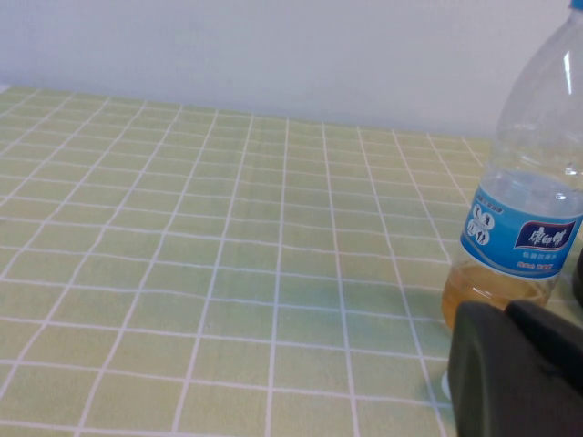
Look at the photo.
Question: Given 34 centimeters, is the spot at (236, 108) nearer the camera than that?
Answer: No

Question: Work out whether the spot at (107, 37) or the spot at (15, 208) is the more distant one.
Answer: The spot at (107, 37)

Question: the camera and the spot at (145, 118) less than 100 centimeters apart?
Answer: Yes

